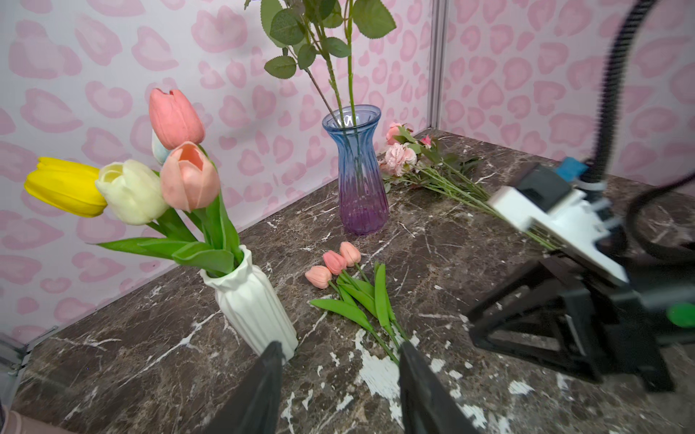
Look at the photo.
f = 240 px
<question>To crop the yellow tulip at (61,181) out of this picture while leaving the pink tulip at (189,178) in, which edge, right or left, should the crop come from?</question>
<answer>Left</answer>
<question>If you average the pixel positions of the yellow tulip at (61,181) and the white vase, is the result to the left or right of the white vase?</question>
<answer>Left</answer>
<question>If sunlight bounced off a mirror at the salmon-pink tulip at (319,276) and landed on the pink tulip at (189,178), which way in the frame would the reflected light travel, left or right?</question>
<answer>Left</answer>
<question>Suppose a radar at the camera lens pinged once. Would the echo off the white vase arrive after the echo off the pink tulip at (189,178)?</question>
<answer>Yes</answer>
